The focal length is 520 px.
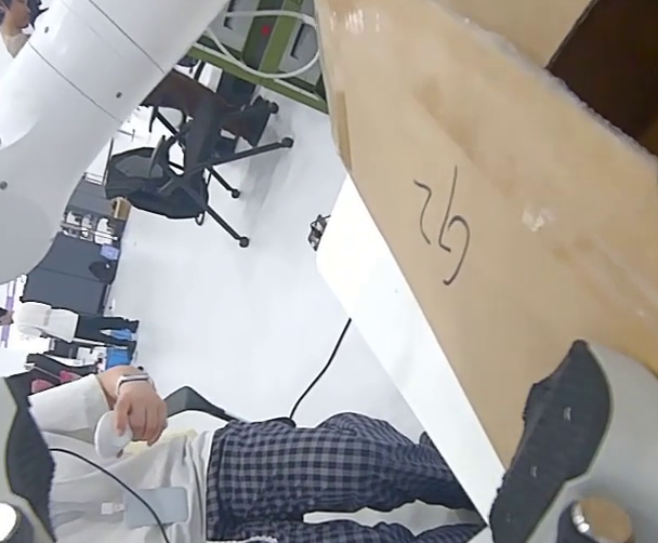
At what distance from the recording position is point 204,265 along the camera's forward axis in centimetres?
320.6

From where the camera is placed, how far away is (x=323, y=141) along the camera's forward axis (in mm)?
2165

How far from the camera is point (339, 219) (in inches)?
26.37

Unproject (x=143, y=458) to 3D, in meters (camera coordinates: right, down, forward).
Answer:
(-0.339, 0.336, 0.877)

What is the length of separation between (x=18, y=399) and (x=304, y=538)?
790 mm

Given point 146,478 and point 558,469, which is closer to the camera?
point 558,469

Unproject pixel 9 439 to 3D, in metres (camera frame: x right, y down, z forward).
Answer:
(-0.060, 0.031, 0.088)

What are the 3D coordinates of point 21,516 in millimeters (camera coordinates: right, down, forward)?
(-48, 38, 72)

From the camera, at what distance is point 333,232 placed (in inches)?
26.76

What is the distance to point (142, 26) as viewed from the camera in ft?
1.074

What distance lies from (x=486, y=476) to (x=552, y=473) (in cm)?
32.1

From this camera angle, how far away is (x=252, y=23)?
5.575ft

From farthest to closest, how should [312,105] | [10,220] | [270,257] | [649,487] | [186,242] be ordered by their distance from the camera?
[186,242] → [270,257] → [312,105] → [10,220] → [649,487]

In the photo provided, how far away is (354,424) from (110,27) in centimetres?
71.2

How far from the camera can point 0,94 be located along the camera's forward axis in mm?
320

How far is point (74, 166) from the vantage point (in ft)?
1.117

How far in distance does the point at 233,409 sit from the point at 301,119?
1.353 m

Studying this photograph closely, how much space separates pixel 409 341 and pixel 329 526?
1.534ft

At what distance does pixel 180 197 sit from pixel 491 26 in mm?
2372

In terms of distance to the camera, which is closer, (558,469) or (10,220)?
(558,469)

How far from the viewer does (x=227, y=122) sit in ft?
8.169

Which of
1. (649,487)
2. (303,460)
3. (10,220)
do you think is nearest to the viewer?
(649,487)

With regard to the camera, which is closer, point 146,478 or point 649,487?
point 649,487
